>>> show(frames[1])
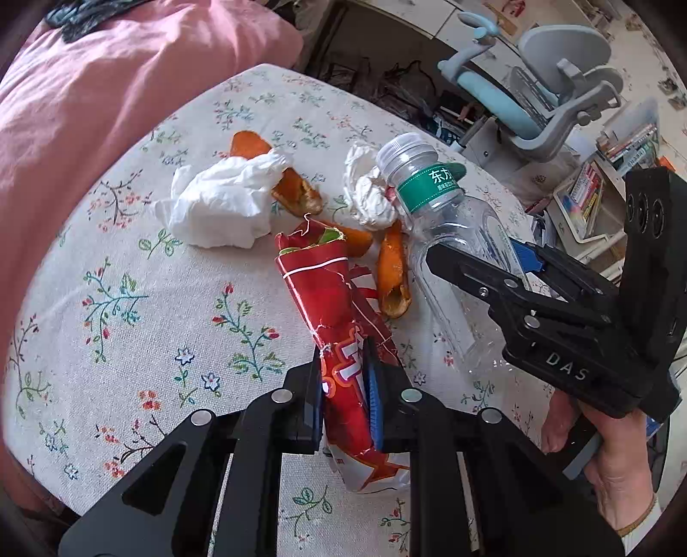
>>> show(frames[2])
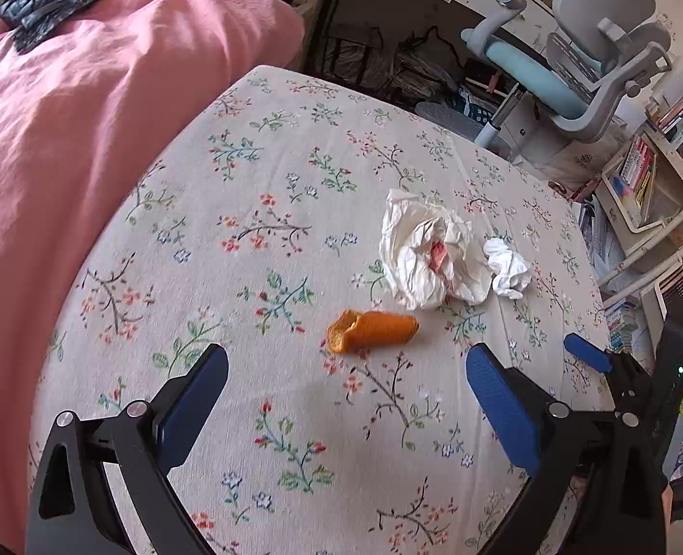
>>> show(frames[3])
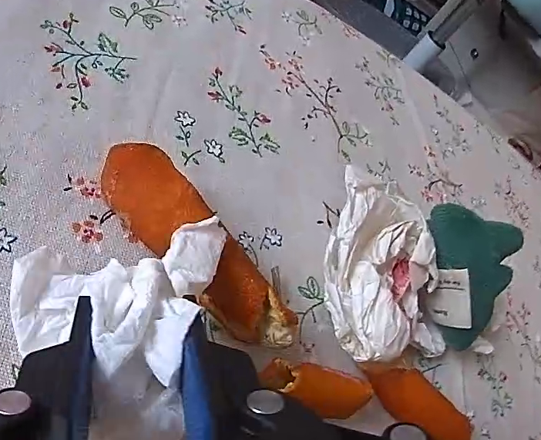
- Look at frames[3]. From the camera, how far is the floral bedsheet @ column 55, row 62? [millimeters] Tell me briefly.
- 179 millimetres from the camera.
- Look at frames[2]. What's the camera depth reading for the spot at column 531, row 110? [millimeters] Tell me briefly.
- Roughly 830 millimetres from the viewpoint.
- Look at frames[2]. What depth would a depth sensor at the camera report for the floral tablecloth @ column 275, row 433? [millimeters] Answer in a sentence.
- It's roughly 132 millimetres from the lens.
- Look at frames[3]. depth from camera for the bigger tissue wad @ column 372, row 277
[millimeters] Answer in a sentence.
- That's 183 millimetres.
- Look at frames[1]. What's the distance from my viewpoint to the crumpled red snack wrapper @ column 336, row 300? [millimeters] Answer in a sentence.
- The depth is 105 millimetres.
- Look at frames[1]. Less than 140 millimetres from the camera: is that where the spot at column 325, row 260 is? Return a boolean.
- True
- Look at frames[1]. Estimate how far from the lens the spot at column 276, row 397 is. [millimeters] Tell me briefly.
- Looks like 77 millimetres.
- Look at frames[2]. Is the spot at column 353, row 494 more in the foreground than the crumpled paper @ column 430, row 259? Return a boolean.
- True
